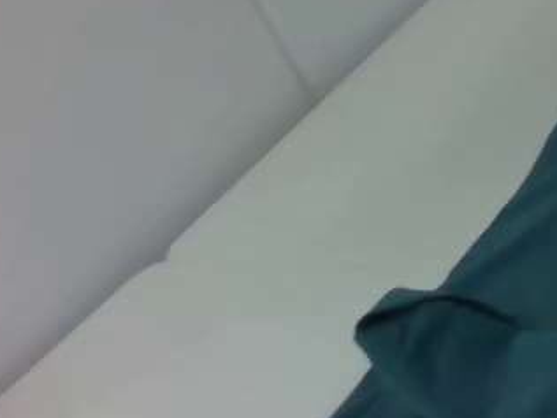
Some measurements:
Question: Need depth of the surface at (529, 162) from the camera. No need to be exact. Answer in a sentence.
Answer: The camera sees the surface at (529, 162) at a depth of 64 cm.

Question: Need depth of the surface at (517, 288) from the camera. No need to be exact. Answer in a sentence.
Answer: The camera sees the surface at (517, 288) at a depth of 53 cm.

Question: Need depth of the surface at (355, 317) from the camera. No need to be exact. Answer in a sentence.
Answer: The camera sees the surface at (355, 317) at a depth of 61 cm.

Question: Need depth of the surface at (181, 331) from the camera. No need to be exact. Answer in a sentence.
Answer: The camera sees the surface at (181, 331) at a depth of 73 cm.

Question: Need depth of the surface at (380, 123) from the camera. No need to be exact. Answer in a sentence.
Answer: The camera sees the surface at (380, 123) at a depth of 85 cm.

Question: Need depth of the surface at (419, 348) from the camera. No need to be exact. Answer in a sentence.
Answer: The camera sees the surface at (419, 348) at a depth of 48 cm.

Question: Could you estimate how far the surface at (155, 204) is from the camera? No need to be exact. Answer in a sentence.
Answer: The z-distance from the camera to the surface at (155, 204) is 91 cm.

Question: In the actual world, the surface at (155, 204) is how far from the surface at (355, 317)? No need to be exact. Answer in a sentence.
Answer: The segment joining the surface at (155, 204) and the surface at (355, 317) has a length of 34 cm.

